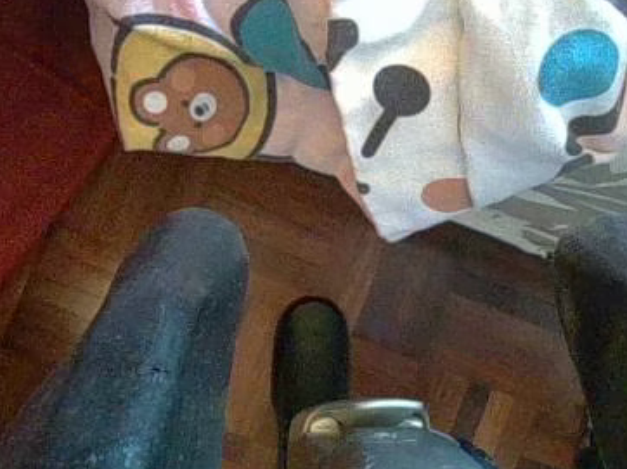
### Tell me if point 586,270 is farther away than the wooden floor near 366,315.
no

### What is the distance between point 302,96 and the wooden floor near 366,315, measured point to point?
424 millimetres

### What's the distance from my viewpoint to point 200,464?
75 millimetres

### How far back from point 302,96 is point 32,54 along the optical axis?
169 millimetres

### How far does the camera sit from point 232,16?
266 millimetres

### Compared with point 529,301, is point 610,165 closer to the camera?
yes

